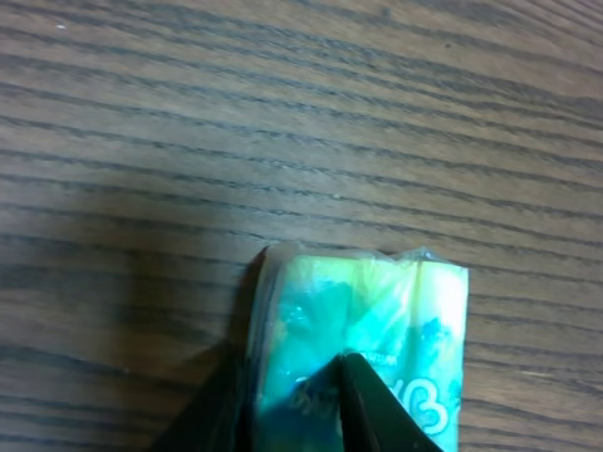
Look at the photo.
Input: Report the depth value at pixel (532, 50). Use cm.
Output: 14.0
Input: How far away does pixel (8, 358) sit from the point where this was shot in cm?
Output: 9.2
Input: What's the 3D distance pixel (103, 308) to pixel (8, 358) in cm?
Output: 2.2
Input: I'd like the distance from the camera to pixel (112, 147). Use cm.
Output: 10.0
